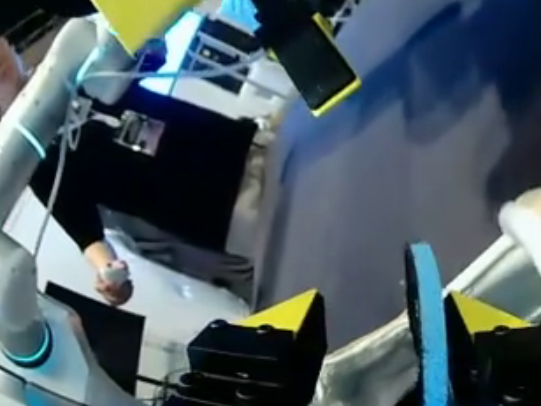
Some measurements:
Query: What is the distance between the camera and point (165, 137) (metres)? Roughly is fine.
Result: 0.90 metres
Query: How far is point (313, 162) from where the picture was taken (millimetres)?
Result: 604 millimetres
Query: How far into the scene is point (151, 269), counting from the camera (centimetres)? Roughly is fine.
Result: 321 centimetres
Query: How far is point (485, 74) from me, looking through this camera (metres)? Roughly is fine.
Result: 0.25 metres
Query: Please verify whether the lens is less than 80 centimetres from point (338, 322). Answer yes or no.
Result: yes
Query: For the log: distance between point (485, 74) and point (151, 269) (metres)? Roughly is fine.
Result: 3.30 metres
